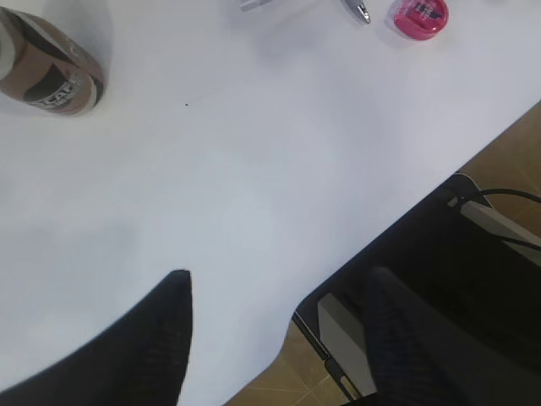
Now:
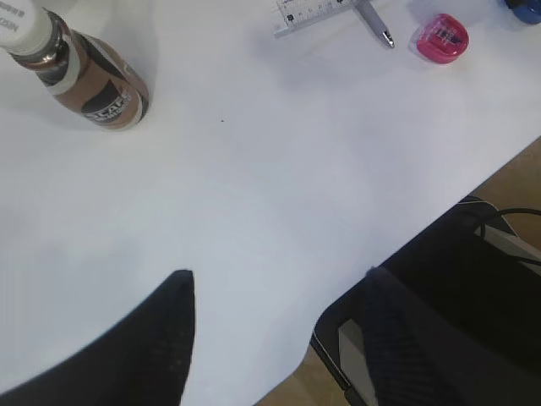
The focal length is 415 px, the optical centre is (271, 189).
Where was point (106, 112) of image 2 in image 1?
[54, 99]
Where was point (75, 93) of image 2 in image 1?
[14, 80]
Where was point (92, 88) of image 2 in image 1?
[32, 74]
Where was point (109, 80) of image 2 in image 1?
[52, 65]
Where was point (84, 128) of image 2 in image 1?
[33, 115]
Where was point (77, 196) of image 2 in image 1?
[30, 189]
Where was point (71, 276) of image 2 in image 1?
[28, 275]
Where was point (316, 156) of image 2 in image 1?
[289, 141]
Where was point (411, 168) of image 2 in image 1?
[388, 153]
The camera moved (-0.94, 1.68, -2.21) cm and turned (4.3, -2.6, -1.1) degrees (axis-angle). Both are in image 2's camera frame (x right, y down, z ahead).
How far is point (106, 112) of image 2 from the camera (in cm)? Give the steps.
In image 1: (54, 99)
Lens distortion: small
With the camera's turn undone = (54, 99) rotated by (-4.3, 2.6, 1.1) degrees = (82, 129)
Disparity in x = 82 - 106 = -24 px
Pixels from centre = 82 - 271 = -189 px
Depth = (focal length * move right - pixels from centre * move ahead) / disparity = (415 * (-0.94) - (-189) * (-2.21)) / (-24) = (-390.1 - 417.69) / (-24) = -807.79 / (-24) = 33.7 cm
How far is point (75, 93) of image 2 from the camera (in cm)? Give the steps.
In image 1: (14, 80)
Lens distortion: small
With the camera's turn undone = (14, 80) rotated by (-4.3, 2.6, 1.1) degrees = (45, 111)
Disparity in x = 45 - 75 = -30 px
Pixels from centre = 45 - 271 = -226 px
Depth = (focal length * move right - pixels from centre * move ahead) / disparity = (415 * (-0.94) - (-226) * (-2.21)) / (-30) = (-390.1 - 499.46) / (-30) = -889.56 / (-30) = 29.7 cm
